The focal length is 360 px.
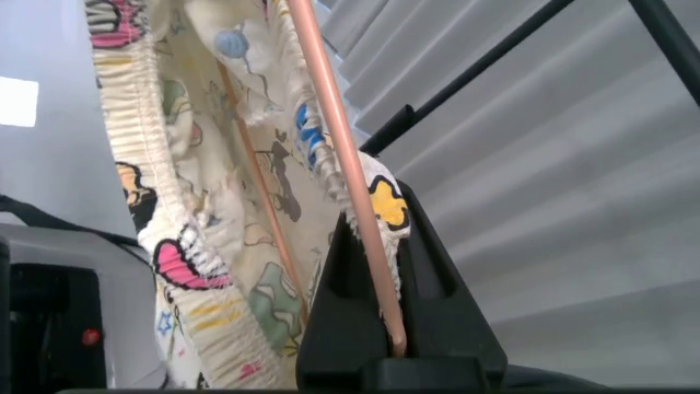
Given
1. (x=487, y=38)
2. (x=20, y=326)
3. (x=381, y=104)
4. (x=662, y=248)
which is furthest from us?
(x=381, y=104)

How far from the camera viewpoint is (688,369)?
30.89 inches

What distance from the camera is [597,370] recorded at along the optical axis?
92.6 cm

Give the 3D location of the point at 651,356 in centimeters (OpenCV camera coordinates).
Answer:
(74.5, 38.7, 83.8)

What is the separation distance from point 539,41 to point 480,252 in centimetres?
69.3

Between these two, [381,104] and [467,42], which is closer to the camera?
[467,42]

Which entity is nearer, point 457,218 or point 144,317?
point 144,317

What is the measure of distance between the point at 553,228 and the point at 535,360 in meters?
0.409

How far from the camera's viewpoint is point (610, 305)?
0.905 meters

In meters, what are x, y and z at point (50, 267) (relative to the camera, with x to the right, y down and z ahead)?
(-0.567, 0.135, 0.666)

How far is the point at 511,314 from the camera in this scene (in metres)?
1.125

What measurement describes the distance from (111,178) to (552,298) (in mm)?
1339

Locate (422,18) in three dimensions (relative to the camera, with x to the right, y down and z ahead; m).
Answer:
(0.305, -0.712, 1.387)

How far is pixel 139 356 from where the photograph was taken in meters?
0.691

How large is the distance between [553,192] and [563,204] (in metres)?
0.047

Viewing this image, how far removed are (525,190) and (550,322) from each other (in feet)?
1.312

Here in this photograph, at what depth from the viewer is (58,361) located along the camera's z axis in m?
0.634

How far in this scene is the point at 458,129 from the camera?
1.292 meters

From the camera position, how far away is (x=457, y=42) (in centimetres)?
128.4

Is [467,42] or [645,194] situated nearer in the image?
[645,194]

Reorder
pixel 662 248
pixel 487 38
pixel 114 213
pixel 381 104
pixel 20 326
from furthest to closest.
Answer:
pixel 381 104 → pixel 487 38 → pixel 114 213 → pixel 662 248 → pixel 20 326

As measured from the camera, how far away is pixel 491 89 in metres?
1.191

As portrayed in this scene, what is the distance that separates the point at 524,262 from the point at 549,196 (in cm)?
21.8
